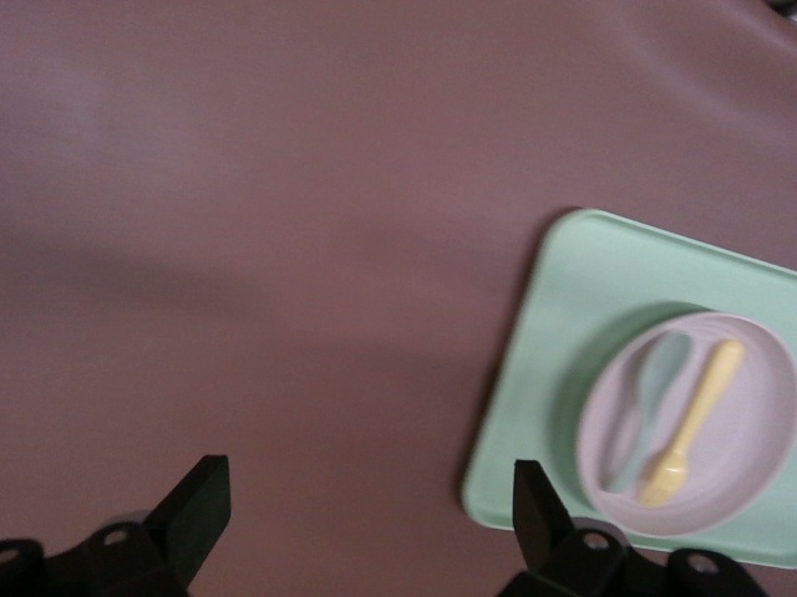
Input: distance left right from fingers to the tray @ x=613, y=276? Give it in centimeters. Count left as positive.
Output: -17.0
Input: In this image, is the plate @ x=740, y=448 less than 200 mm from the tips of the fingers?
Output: no
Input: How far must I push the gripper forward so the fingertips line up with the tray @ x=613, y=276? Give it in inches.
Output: 8.2
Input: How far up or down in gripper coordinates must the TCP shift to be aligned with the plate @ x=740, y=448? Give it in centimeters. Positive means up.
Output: -8.5
